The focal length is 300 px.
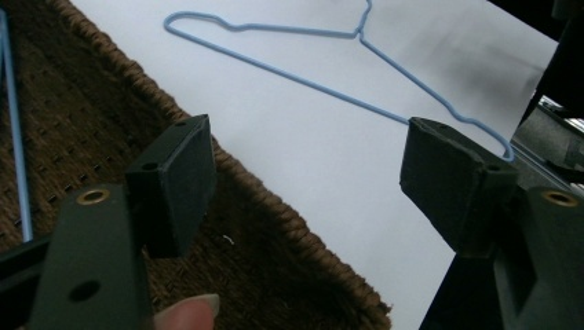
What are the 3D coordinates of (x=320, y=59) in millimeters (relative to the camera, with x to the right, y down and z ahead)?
(33, -116, 330)

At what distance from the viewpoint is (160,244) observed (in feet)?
0.259

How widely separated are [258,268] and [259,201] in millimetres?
96

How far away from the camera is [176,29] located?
306 millimetres

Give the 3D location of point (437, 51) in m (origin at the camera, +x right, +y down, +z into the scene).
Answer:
(0.189, -0.146, 0.381)

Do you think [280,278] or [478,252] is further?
[280,278]

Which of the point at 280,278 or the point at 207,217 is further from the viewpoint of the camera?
the point at 207,217

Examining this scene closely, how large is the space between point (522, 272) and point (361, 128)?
24.2 cm

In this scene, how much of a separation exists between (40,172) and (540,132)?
1701mm

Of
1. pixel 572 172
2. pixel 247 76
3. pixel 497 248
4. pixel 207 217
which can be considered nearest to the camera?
pixel 497 248

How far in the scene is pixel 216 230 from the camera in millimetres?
209

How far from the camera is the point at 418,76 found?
352mm

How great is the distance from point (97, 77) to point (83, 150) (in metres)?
0.075

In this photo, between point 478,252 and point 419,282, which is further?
point 419,282

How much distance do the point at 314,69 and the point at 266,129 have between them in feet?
0.325

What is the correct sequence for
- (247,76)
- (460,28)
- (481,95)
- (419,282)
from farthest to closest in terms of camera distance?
(460,28) → (481,95) → (247,76) → (419,282)

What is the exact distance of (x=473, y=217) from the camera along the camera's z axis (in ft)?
0.258

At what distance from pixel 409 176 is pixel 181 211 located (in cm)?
7.9

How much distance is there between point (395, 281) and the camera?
232 millimetres

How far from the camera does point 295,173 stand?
25.7 cm

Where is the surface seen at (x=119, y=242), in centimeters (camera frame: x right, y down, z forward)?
(-3.4, 1.6, 5.9)

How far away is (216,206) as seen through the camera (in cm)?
16.8

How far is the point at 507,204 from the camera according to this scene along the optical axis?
0.076 metres
